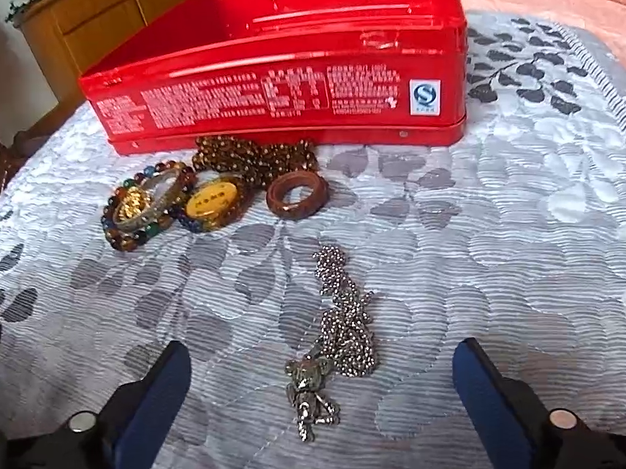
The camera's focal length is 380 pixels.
Question: Which side edge of the frame is the quilted cloth near 565,236 closest to: right or left?
Options: right | left
Answer: right

Question: Turning the photo upside down by flipping it top to bottom, on which side would the quilted cloth near 565,236 appear, right or left?
Options: left | right
Answer: right

